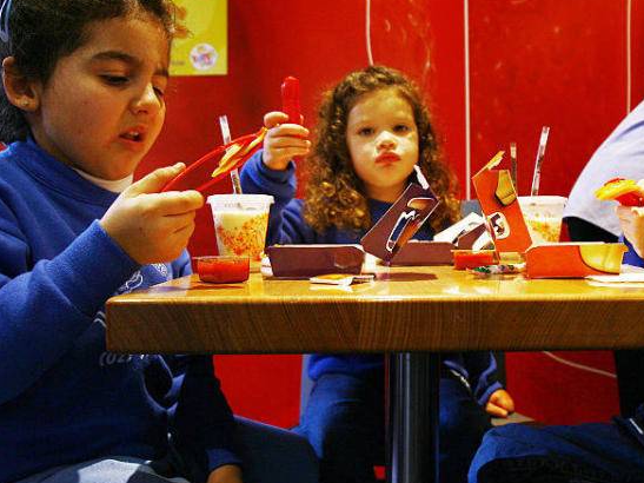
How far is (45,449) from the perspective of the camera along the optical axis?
1018 millimetres

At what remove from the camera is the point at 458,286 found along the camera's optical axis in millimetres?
883

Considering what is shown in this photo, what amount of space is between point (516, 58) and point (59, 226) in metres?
2.13

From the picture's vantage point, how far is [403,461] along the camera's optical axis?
3.48 ft

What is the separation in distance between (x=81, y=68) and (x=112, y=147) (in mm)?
134

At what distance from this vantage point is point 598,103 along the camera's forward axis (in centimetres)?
278

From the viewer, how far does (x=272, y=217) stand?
2.14 metres

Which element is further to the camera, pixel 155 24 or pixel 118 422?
pixel 155 24

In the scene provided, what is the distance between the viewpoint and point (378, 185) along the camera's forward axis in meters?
2.25

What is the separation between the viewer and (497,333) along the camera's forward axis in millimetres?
732

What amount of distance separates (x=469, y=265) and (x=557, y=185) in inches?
68.7

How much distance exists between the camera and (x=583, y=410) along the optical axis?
2797 millimetres

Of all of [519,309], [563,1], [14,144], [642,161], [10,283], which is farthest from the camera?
[563,1]

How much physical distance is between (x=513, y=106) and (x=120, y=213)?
219 cm

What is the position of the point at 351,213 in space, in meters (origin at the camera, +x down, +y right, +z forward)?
(-0.08, 0.09, 2.16)

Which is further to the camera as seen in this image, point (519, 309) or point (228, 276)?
point (228, 276)

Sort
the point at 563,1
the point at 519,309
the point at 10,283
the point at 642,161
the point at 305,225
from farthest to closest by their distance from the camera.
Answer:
1. the point at 563,1
2. the point at 305,225
3. the point at 642,161
4. the point at 10,283
5. the point at 519,309

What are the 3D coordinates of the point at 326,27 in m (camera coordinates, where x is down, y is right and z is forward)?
(-0.83, 0.02, 2.83)

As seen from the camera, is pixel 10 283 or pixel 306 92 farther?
pixel 306 92

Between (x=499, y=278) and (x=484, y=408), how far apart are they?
91 cm

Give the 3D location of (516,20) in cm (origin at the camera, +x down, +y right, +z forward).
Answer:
(-85, 75, 278)

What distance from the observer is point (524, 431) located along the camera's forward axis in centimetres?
118

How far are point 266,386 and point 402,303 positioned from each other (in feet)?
7.35
